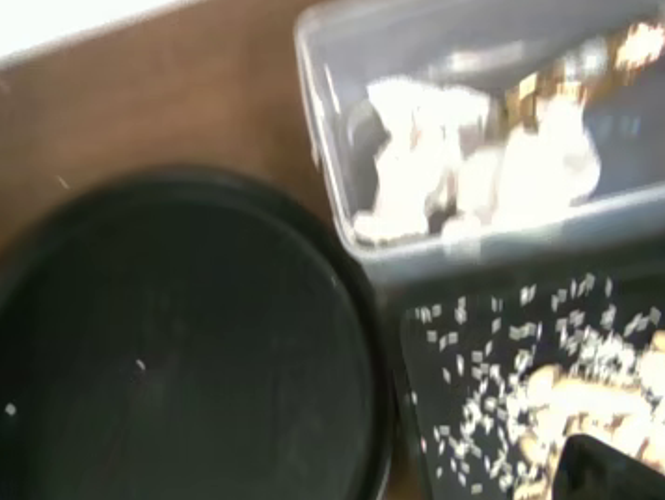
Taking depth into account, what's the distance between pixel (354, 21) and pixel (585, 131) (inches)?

~7.4 inches.

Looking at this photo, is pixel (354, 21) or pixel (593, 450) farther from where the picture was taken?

Pixel (354, 21).

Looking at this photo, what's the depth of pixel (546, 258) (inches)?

~17.2 inches.

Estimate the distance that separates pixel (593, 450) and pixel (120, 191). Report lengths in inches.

~18.3 inches.

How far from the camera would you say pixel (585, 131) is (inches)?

~18.3 inches.

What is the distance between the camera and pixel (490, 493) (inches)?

~15.6 inches.

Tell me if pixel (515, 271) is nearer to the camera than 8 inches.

No.

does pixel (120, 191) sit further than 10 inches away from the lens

Yes.

